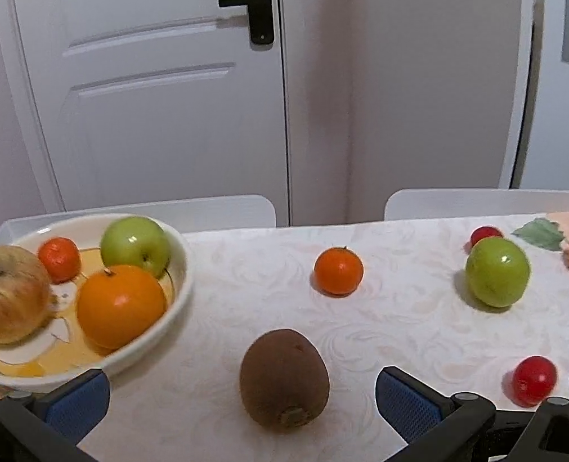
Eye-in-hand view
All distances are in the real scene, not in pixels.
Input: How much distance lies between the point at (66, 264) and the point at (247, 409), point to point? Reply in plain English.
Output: The distance separating the point at (66, 264) and the point at (247, 409) is roughly 20.5 cm.
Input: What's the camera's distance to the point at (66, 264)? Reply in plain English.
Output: The camera sees the point at (66, 264) at a depth of 31.5 cm.
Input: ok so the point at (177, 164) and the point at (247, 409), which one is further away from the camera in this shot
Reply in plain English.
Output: Of the point at (177, 164) and the point at (247, 409), the more distant from the viewpoint is the point at (177, 164).
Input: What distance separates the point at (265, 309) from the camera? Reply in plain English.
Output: The distance from the camera to the point at (265, 309) comes out to 30.3 cm.
